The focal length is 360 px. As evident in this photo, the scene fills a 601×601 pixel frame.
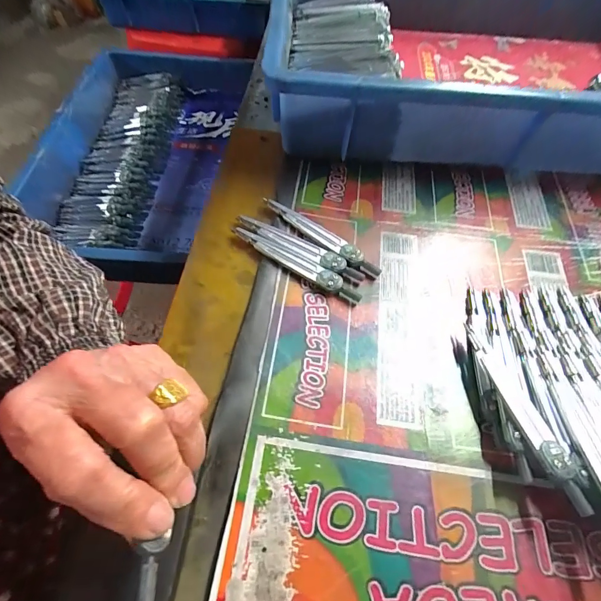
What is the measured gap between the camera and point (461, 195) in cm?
31.7

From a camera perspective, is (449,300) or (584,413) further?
(449,300)

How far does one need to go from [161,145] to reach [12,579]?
0.532 meters

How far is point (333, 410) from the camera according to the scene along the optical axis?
21.6 cm

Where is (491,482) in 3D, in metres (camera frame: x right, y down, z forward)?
(0.107, 0.102, 0.201)

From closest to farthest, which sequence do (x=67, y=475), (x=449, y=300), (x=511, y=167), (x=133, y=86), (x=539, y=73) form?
(x=67, y=475) → (x=449, y=300) → (x=511, y=167) → (x=539, y=73) → (x=133, y=86)

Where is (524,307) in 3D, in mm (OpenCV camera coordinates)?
(160, 5, 258)

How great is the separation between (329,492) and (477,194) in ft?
0.897

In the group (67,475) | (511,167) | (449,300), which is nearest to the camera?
(67,475)

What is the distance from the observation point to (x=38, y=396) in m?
0.141

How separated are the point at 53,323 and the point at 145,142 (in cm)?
41.2

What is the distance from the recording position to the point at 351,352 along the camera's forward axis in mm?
240

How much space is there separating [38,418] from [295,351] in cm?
13.8

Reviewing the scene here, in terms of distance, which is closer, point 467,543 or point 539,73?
point 467,543

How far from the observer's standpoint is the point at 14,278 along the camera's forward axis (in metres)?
0.244

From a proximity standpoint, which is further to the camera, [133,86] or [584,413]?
[133,86]

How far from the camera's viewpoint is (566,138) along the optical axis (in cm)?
29.6

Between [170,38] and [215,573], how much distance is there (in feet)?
3.114

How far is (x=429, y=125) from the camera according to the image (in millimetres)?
297

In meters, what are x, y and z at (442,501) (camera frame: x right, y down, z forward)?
(0.077, 0.109, 0.195)

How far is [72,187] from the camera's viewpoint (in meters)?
0.519

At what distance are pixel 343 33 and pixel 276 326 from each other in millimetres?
318

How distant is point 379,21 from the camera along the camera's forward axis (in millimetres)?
380
